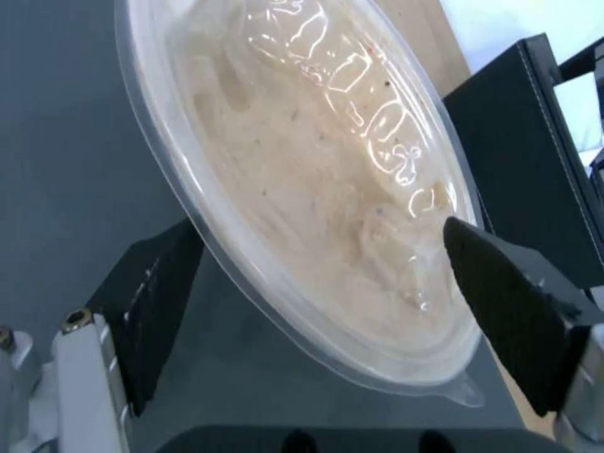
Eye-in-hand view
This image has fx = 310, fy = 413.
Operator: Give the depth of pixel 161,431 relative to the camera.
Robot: That's 5.3 inches.
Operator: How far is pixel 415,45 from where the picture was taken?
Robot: Roughly 14.5 inches.
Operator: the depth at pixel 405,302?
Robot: Approximately 6.5 inches.
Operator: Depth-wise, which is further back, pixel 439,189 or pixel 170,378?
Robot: Pixel 439,189 sits farther back.
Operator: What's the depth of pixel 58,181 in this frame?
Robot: It's roughly 5.3 inches from the lens.
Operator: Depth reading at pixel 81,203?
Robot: 5.4 inches, roughly.
